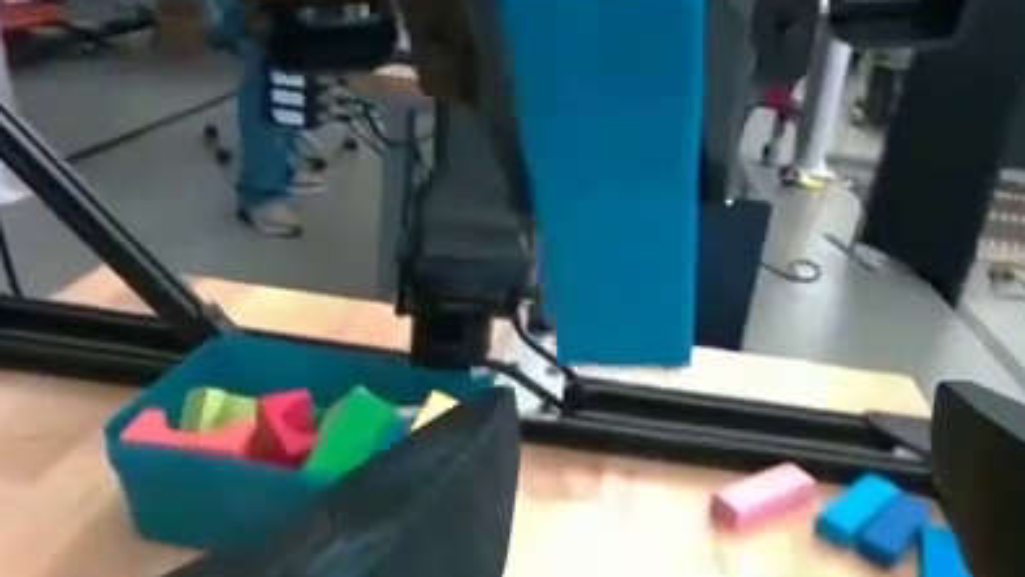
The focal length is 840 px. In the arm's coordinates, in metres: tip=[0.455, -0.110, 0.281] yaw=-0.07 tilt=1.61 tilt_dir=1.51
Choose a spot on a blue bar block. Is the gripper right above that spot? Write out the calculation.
Blue bar block: pixel (599, 136)
Where the gripper would land: below the image
Gap right in the image ≈ -0.022 m
Gap up in the image ≈ 0.046 m
Image right, in the arm's axes = (cos(yaw), sin(yaw)) = (cos(-0.07), sin(-0.07)) = (0.998, -0.070)
Image up, in the arm's axes = (-sin(yaw), cos(yaw)) = (0.070, 0.998)
Move = gap right × image right + gap up × image up = -0.022 × (0.998, -0.070) + 0.046 × (0.070, 0.998) = (-0.019, 0.047) m
Target = tip + move = (0.455, -0.110) + (-0.019, 0.047) = (0.436, -0.063) m
Distance to move = √((-0.019)² + 0.047²) = 0.051 m
Lined up (within 0.02 m)? 0.051 ≥ 0.02, so no
